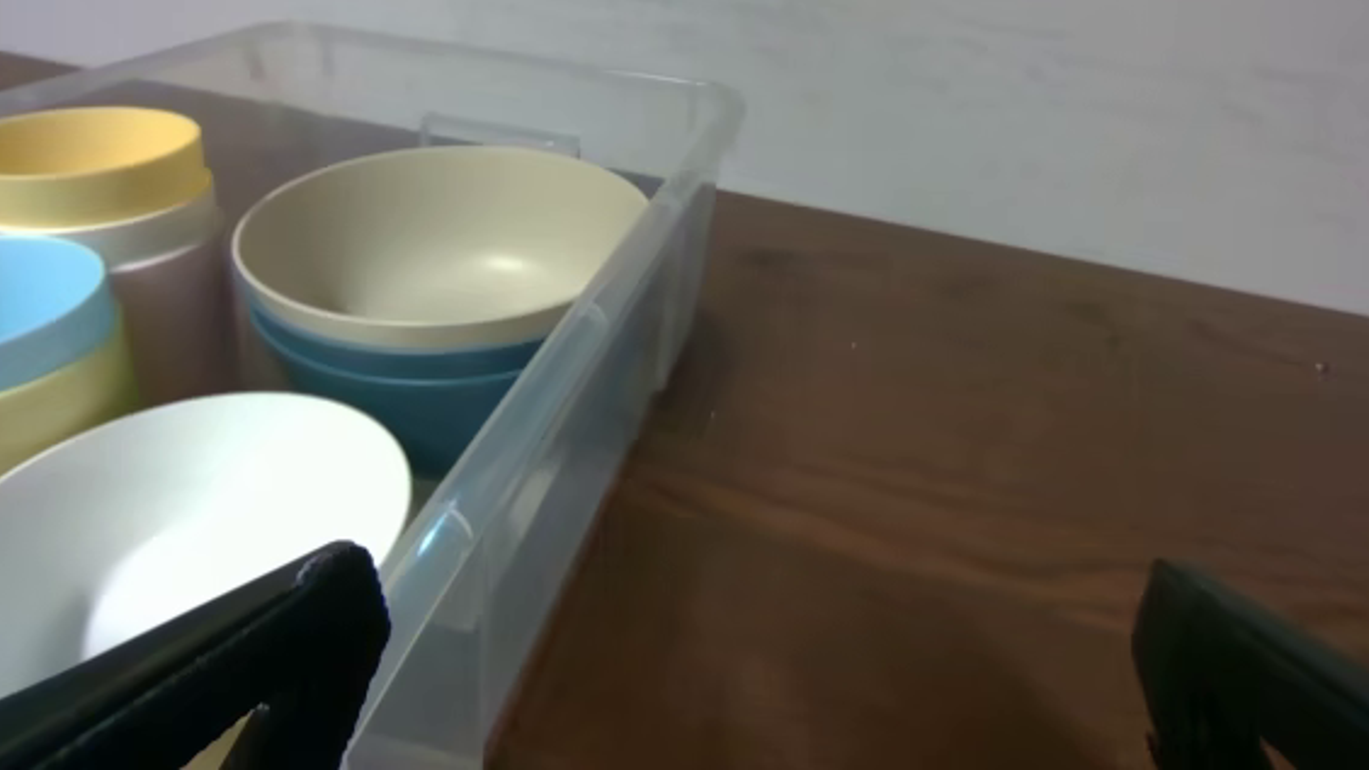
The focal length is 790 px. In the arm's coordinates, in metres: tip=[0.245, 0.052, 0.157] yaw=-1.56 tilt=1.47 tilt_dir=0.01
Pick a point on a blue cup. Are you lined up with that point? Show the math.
Blue cup: at (44, 297)
Going straight down, the gripper lands: below the image
Offset right in the image ≈ -0.228 m
Offset up in the image ≈ 0.159 m
Image right, in the arm's axes = (cos(yaw), sin(yaw)) = (cos(-1.56), sin(-1.56)) = (0.011, -1.000)
Image up, in the arm's axes = (-sin(yaw), cos(yaw)) = (1.000, 0.011)
Move = offset right × image right + offset up × image up = -0.228 × (0.011, -1.000) + 0.159 × (1.000, 0.011) = (0.156, 0.230) m
Target = tip + move = (0.245, 0.052) + (0.156, 0.230) = (0.401, 0.282) m
Distance to move = √(0.156² + 0.230²) = 0.278 m
Lined up (within 0.02 m)? 0.278 ≥ 0.02, so no
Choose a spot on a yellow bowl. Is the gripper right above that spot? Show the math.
Yellow bowl: at (83, 394)
Going straight down, the gripper lands: below the image
Offset right in the image ≈ -0.209 m
Offset up in the image ≈ 0.137 m
Image right, in the arm's axes = (cos(yaw), sin(yaw)) = (cos(-1.56), sin(-1.56)) = (0.011, -1.000)
Image up, in the arm's axes = (-sin(yaw), cos(yaw)) = (1.000, 0.011)
Move = offset right × image right + offset up × image up = -0.209 × (0.011, -1.000) + 0.137 × (1.000, 0.011) = (0.135, 0.211) m
Target = tip + move = (0.245, 0.052) + (0.135, 0.211) = (0.380, 0.263) m
Distance to move = √(0.135² + 0.211²) = 0.250 m
Lined up (within 0.02 m)? 0.250 ≥ 0.02, so no
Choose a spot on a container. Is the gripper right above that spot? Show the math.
Container: at (304, 98)
Going straight down, the gripper lands: below the image
Offset right in the image ≈ -0.244 m
Offset up in the image ≈ 0.368 m
Image right, in the arm's axes = (cos(yaw), sin(yaw)) = (cos(-1.56), sin(-1.56)) = (0.011, -1.000)
Image up, in the arm's axes = (-sin(yaw), cos(yaw)) = (1.000, 0.011)
Move = offset right × image right + offset up × image up = -0.244 × (0.011, -1.000) + 0.368 × (1.000, 0.011) = (0.365, 0.248) m
Target = tip + move = (0.245, 0.052) + (0.365, 0.248) = (0.610, 0.300) m
Distance to move = √(0.365² + 0.248²) = 0.441 m
Lined up (within 0.02 m)? 0.441 ≥ 0.02, so no
